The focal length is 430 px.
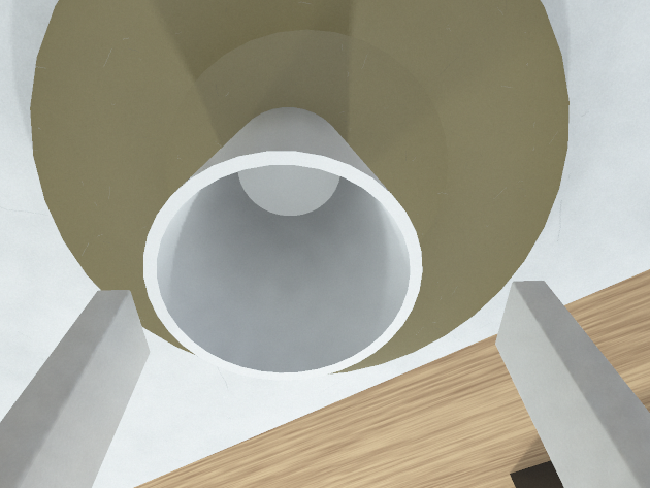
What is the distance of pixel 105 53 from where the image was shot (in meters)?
0.143

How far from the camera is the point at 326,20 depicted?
0.484 feet

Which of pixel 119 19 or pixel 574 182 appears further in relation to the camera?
pixel 574 182

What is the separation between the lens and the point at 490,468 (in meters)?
0.300

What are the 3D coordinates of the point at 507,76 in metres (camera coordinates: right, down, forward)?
(0.065, -0.060, 0.155)

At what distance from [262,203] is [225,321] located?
2.56 inches

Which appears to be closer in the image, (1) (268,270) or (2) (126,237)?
(1) (268,270)

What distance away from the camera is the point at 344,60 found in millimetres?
156

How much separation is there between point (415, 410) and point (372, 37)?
0.210 m

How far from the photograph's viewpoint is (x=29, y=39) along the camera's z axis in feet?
0.492

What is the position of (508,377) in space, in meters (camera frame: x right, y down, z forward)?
(0.107, 0.078, 0.253)

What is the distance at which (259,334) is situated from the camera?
0.129m

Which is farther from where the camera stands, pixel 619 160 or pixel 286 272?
pixel 619 160

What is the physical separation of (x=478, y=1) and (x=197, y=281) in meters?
0.126

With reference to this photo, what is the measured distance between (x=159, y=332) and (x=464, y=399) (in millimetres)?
180

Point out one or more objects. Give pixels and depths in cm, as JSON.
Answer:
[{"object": "plate", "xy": [346, 61], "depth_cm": 15.6}, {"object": "cup", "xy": [283, 254], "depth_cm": 16.1}]

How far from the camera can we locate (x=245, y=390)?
0.245 meters

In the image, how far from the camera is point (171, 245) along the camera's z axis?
0.108m
